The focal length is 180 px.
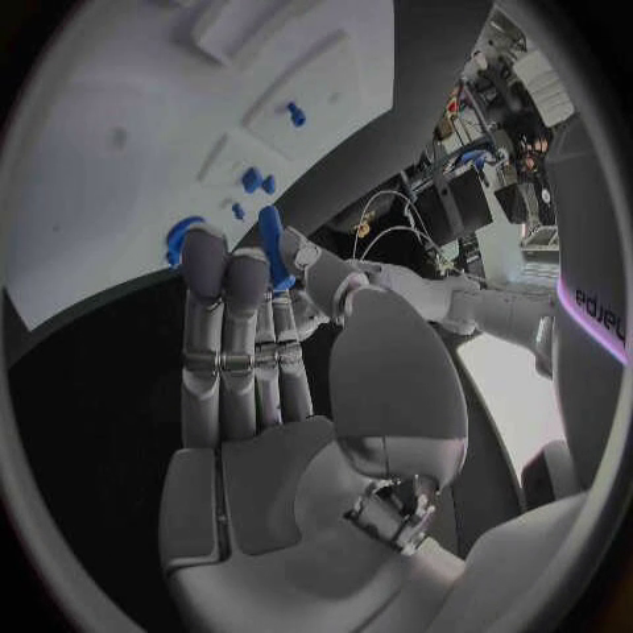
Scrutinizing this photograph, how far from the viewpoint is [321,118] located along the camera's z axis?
0.16m

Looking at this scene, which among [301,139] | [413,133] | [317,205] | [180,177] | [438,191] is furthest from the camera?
[438,191]

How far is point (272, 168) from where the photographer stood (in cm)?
20.5

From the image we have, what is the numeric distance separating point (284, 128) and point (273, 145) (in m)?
0.02

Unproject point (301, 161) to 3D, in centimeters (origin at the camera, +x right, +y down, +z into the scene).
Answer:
(-1.6, -18.5, 22.8)

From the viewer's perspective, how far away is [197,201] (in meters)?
0.17

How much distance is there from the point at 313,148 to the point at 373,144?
15.4 cm

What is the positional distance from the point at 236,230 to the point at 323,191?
0.22 meters

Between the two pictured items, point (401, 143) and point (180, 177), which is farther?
point (401, 143)

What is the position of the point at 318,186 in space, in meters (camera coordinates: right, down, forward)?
(0.014, -0.224, 0.346)

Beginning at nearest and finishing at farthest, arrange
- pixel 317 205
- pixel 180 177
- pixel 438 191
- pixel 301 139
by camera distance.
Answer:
pixel 180 177, pixel 301 139, pixel 317 205, pixel 438 191

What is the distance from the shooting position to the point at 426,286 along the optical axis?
373 millimetres

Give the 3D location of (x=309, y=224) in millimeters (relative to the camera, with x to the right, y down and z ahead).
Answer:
(-9, -255, 589)

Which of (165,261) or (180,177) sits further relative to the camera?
(165,261)

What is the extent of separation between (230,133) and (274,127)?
48 millimetres

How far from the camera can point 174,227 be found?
0.589 feet

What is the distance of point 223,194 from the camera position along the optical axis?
194mm

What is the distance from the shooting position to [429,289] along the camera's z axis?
373 millimetres

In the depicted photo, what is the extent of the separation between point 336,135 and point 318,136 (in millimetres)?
35

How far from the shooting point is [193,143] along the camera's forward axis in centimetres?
10.4

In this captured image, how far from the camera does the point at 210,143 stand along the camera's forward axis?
0.12m

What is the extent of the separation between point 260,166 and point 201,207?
0.09 metres

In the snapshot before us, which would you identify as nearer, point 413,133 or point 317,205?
point 413,133
